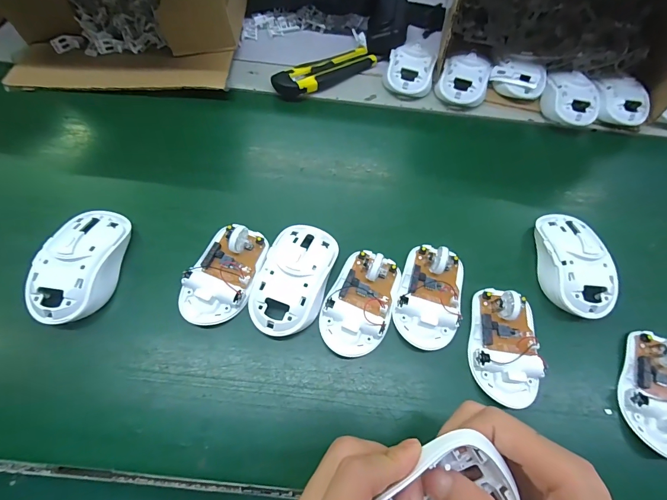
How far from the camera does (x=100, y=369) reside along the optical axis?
0.909ft

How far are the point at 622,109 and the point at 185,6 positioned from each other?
512mm

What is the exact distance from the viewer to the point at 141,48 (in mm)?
424

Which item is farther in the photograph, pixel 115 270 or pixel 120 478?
pixel 115 270

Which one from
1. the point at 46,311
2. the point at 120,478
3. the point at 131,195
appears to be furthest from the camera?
the point at 131,195

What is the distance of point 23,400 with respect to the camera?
0.264 metres

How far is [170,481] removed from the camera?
9.82 inches

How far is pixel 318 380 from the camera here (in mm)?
281

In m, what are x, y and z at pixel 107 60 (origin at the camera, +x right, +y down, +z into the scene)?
(-0.275, -0.230, 0.418)

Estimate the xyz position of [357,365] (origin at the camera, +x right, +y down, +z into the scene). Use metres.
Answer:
(0.020, 0.097, 0.287)

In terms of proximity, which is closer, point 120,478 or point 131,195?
point 120,478

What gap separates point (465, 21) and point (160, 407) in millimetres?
587

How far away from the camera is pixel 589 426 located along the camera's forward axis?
279 millimetres

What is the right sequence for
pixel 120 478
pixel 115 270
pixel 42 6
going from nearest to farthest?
1. pixel 120 478
2. pixel 115 270
3. pixel 42 6

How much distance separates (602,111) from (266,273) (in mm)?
439

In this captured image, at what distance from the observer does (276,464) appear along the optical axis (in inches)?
10.12

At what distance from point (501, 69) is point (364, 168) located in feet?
0.723

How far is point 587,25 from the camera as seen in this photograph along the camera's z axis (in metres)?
0.469

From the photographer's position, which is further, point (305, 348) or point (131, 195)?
point (131, 195)

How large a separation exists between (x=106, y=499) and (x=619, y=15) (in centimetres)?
75.9

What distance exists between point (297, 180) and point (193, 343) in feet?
0.619

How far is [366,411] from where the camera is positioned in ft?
0.898

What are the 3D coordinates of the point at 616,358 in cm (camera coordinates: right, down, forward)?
(24.8, 9.4, 30.0)
